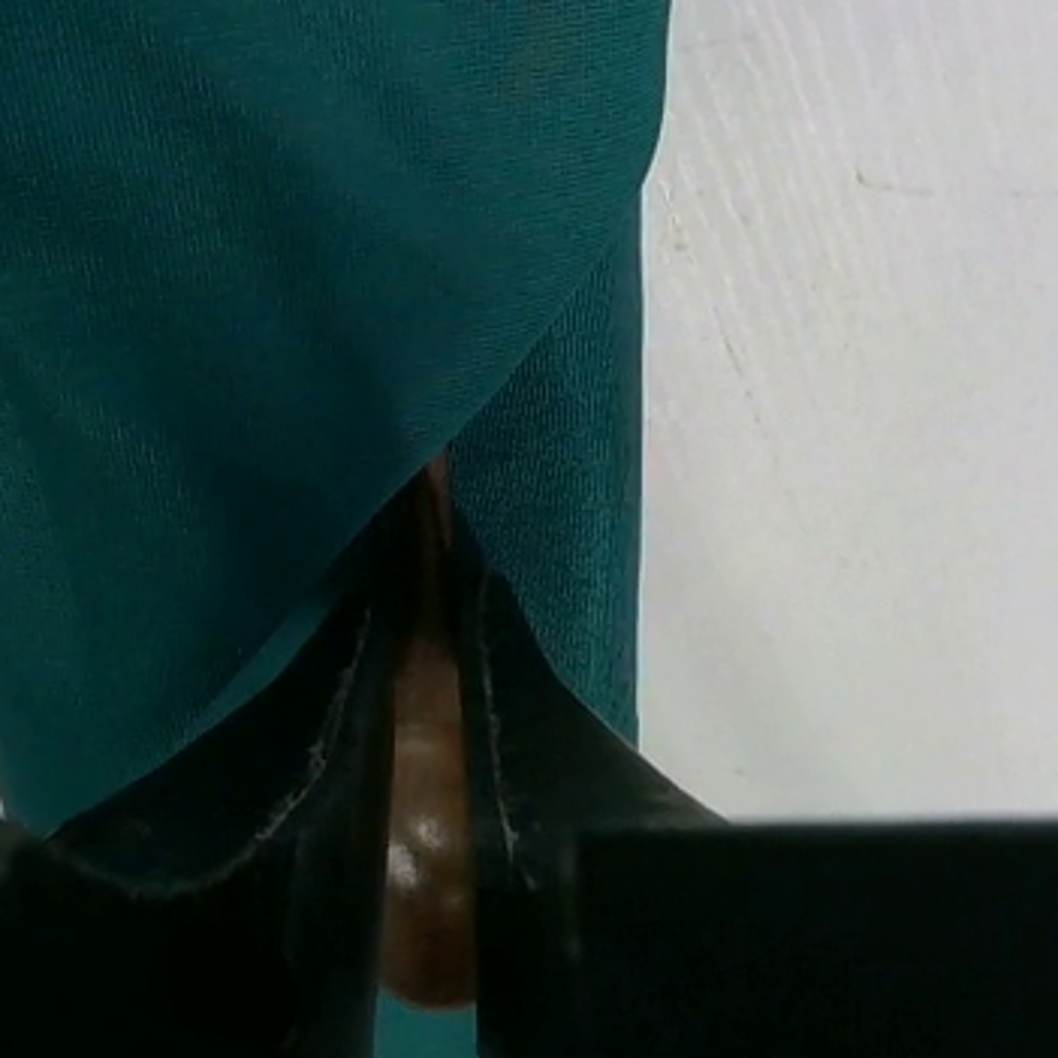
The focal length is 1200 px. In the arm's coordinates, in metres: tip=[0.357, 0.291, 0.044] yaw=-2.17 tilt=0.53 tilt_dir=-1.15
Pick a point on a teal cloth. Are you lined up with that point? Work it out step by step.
Teal cloth: at (230, 40)
Where the gripper would land: (431, 602)
Offset right in the picture ≈ -0.018 m
Offset up in the picture ≈ 0.067 m
Picture right, in the arm's axes = (cos(yaw), sin(yaw)) = (cos(-2.17), sin(-2.17)) = (-0.564, -0.826)
Picture up, in the arm's axes = (-sin(yaw), cos(yaw)) = (0.826, -0.564)
Move = offset right * picture right + offset up * picture up = -0.018 * (-0.564, -0.826) + 0.067 * (0.826, -0.564) = (0.065, -0.023) m
Target = tip + move = (0.357, 0.291) + (0.065, -0.023) = (0.422, 0.268) m
Length of the move = sqrt(0.065^2 + (-0.023)^2) = 0.069 m
Lined up (within 0.02 m)? 0.069 >= 0.02, so no
